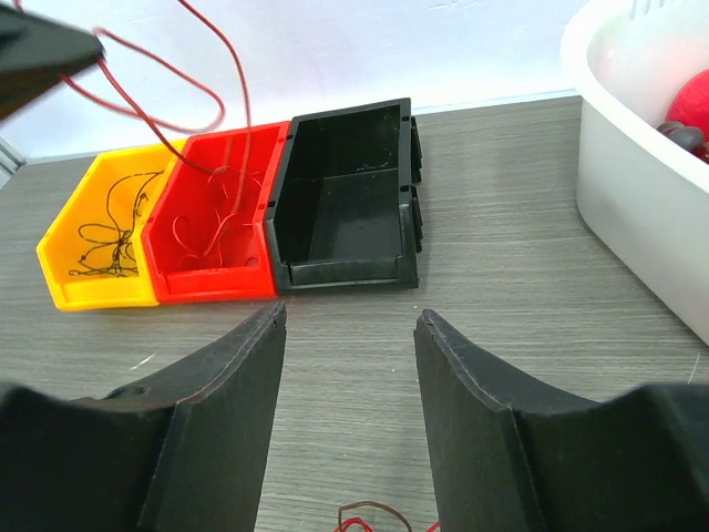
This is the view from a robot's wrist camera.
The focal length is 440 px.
Before I do anything, I need to know how wide the black bin is. Tell me briefly. Best guess: 121 millimeters.
the depth at the black bin? Tell me briefly. Close to 351 millimeters.
